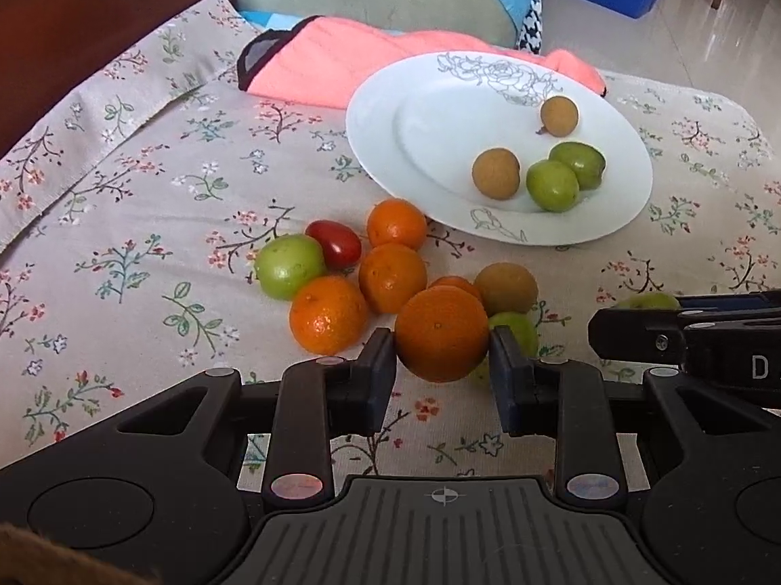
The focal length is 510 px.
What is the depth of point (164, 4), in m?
0.37
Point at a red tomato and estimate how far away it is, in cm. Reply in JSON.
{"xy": [342, 246], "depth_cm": 23.9}
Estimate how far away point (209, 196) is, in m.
0.27
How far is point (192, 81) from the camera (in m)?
0.36
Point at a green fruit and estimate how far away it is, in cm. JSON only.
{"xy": [289, 261], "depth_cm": 21.5}
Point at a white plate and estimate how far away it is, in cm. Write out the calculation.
Location: (420, 120)
Endpoints: (351, 101), (649, 195)
Apparent size = √((649 − 351)² + (195 − 101)²) = 312 px
True size ≈ 20.3 cm
Distance from the camera = focal length × true size ÷ apparent size = 510 × 20.3 ÷ 312 = 33.2 cm
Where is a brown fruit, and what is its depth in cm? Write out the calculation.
Location: (496, 169)
Endpoints: (495, 148), (495, 199)
Apparent size = 199 − 148 = 51 px
True size ≈ 2.9 cm
Distance from the camera = focal length × true size ÷ apparent size = 510 × 2.9 ÷ 51 = 29.0 cm
